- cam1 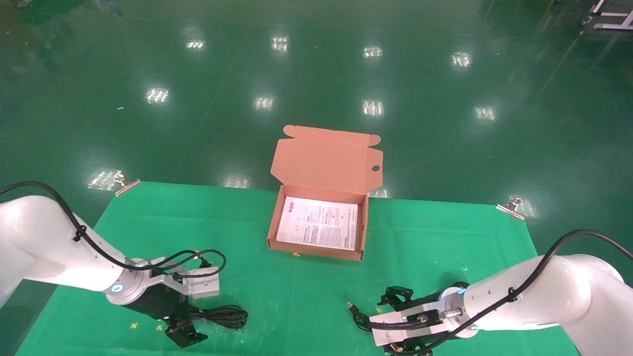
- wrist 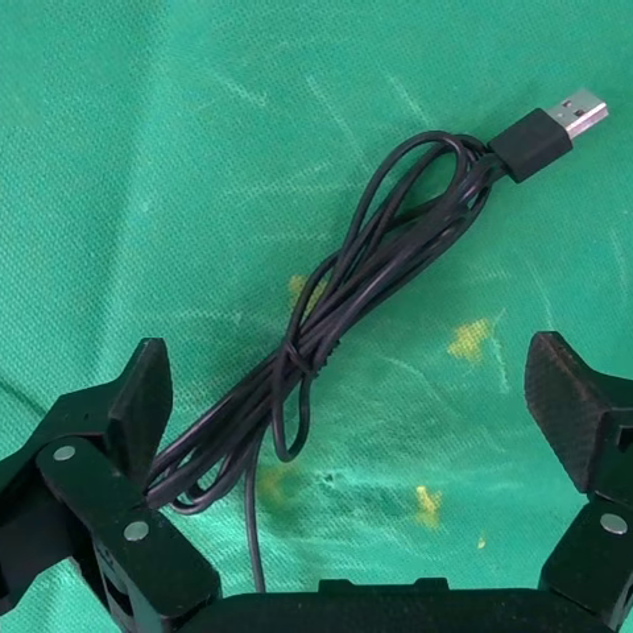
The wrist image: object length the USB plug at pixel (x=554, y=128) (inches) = 1.3
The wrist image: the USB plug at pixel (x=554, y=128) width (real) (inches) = 0.6
